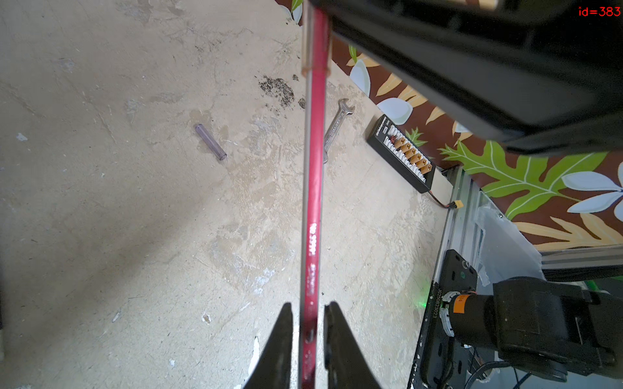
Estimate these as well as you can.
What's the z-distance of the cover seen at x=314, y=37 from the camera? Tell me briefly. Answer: Maybe 6.9 cm.
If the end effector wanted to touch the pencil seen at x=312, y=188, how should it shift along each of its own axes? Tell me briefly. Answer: That's 0.1 cm to the right, 5.9 cm up and 0.1 cm back.
